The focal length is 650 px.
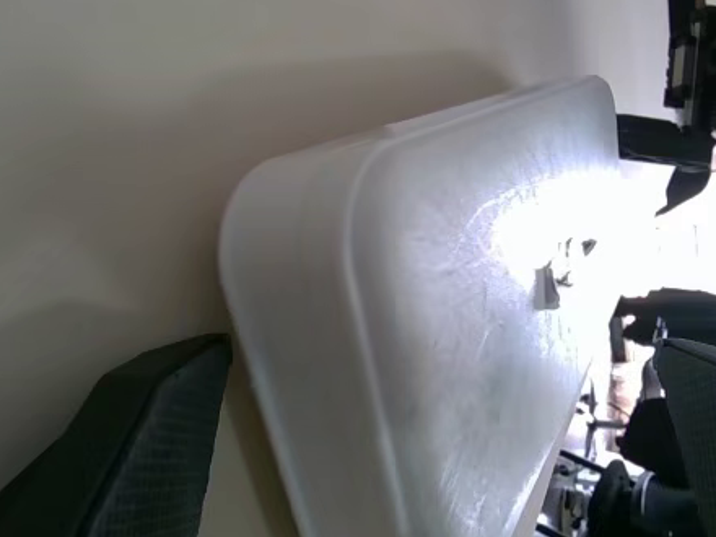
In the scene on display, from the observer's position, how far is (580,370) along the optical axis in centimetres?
18.2

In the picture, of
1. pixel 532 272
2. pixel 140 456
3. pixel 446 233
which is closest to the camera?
pixel 140 456

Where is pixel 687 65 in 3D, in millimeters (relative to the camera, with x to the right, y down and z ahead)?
(150, -92, 288)

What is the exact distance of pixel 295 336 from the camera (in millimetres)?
91

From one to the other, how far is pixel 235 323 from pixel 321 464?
2.6cm

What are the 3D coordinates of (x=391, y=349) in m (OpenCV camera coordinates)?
(0.004, 0.011, 0.085)

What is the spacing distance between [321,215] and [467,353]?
0.113 feet

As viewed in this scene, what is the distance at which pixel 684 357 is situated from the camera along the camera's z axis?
9.2 cm

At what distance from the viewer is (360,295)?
0.271 feet

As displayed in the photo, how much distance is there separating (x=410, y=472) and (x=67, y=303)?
53 mm

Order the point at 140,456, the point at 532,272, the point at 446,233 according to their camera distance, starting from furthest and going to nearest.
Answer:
the point at 532,272 > the point at 446,233 > the point at 140,456

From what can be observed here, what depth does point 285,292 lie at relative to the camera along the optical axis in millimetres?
91

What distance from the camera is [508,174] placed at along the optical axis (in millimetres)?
125

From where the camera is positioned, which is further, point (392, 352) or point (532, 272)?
point (532, 272)

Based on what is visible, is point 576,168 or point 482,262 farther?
point 576,168

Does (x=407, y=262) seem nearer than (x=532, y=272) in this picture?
Yes

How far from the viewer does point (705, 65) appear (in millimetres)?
278

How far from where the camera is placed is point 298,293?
8.9 centimetres

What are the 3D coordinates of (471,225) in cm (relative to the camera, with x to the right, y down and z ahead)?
(1.9, -0.7, 10.6)

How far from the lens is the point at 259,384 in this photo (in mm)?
96

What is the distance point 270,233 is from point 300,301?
11 mm
